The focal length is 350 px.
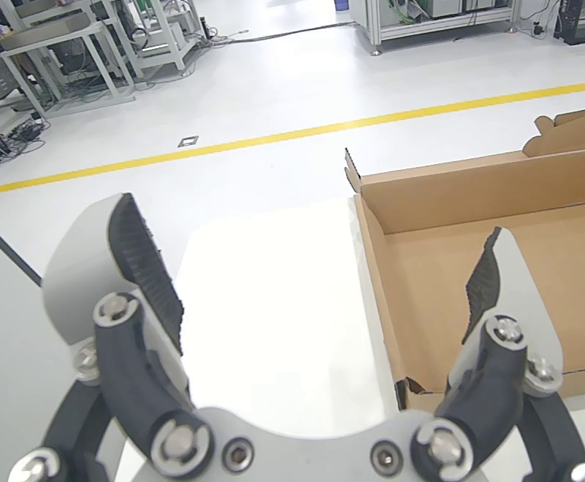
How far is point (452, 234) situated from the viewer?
392 mm

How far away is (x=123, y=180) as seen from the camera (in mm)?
2073

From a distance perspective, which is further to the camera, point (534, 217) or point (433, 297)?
point (534, 217)

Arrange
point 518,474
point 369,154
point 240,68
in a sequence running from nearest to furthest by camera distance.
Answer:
point 518,474 < point 369,154 < point 240,68

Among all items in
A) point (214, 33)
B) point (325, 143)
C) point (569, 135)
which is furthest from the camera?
point (214, 33)

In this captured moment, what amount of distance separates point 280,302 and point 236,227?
146 mm

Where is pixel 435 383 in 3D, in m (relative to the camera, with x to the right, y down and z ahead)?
(0.115, 0.114, 0.281)

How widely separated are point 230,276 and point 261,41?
3.952m

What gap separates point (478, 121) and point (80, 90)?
3.742m

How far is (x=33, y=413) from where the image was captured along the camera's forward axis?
52.3cm

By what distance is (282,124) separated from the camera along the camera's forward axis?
217.7 centimetres

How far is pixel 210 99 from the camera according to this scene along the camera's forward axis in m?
2.719

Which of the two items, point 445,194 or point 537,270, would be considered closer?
point 537,270

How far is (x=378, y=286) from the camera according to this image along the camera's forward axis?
11.16 inches

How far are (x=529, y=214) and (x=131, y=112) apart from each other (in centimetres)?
310.7

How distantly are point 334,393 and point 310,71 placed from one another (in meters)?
2.847

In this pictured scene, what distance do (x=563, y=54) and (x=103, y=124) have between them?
11.428 ft

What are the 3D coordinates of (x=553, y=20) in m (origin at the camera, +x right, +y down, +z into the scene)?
(2.044, -1.720, 2.402)

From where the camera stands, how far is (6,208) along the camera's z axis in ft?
6.991

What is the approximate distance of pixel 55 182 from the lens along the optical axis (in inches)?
87.70

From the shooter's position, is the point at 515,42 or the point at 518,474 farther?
the point at 515,42

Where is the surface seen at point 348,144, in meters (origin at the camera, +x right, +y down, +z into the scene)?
(0.308, -0.531, 1.871)

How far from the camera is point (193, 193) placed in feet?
6.044
